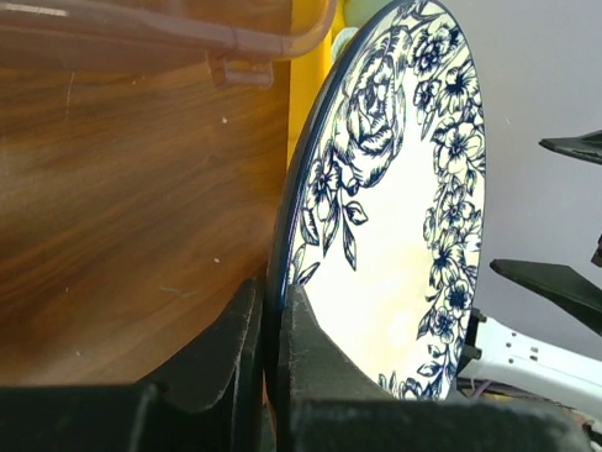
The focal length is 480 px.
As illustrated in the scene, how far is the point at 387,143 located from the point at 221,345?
5.33 inches

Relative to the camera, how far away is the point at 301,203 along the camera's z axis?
0.423ft

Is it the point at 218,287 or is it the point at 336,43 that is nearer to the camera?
the point at 218,287

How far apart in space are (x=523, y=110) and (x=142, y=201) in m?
0.587

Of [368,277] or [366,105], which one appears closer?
[366,105]

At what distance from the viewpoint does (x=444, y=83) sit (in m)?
0.231

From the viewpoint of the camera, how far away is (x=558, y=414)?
0.114 ft

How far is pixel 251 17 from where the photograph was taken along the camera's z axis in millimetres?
525

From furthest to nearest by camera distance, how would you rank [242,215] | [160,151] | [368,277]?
[242,215]
[160,151]
[368,277]

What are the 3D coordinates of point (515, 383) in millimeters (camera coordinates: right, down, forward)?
(243, 179, 548)

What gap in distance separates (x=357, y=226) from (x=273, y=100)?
389mm

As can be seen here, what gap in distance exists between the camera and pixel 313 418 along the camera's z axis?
33mm

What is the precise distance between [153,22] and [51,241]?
0.188m

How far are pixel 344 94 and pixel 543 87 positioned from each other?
2.140ft

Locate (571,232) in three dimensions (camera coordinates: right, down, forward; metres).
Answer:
(0.420, 0.010, 0.739)

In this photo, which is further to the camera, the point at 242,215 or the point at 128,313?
the point at 242,215

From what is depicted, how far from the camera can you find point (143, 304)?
0.393m

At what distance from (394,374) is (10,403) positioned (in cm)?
22.6

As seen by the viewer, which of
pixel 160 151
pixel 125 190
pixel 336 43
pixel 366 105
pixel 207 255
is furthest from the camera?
pixel 336 43

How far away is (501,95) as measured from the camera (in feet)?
2.383

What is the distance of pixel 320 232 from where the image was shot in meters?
0.157

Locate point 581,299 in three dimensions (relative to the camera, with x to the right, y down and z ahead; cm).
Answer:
(18.4, 4.8, 31.3)

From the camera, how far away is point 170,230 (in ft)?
1.378
